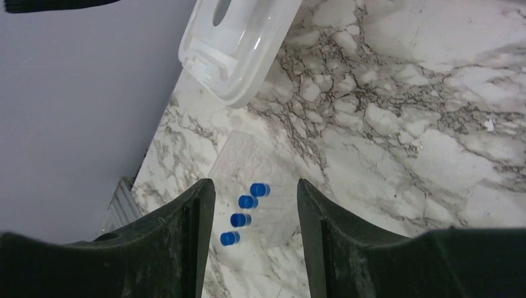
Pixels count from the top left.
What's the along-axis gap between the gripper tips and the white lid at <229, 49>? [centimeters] 14.6 centimeters
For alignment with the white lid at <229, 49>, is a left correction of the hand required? Yes
